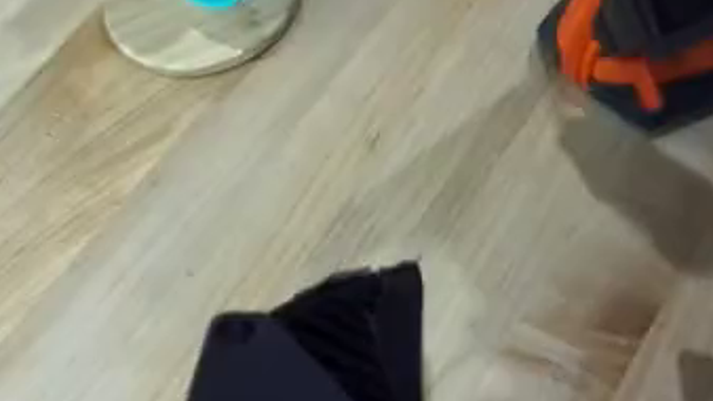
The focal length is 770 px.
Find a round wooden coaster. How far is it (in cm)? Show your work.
Location: (184, 39)
Endpoints: (103, 3), (293, 17)
Size in pixels = √((293 − 103)² + (17 − 3)²) = 191 px
Physical size ≈ 10.1 cm
Depth = focal length × physical size / size in pixels = 770 × 10.1 / 191 = 40.7 cm
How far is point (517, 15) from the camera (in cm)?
38.0
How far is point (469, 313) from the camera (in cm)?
31.7
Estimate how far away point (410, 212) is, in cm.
33.9
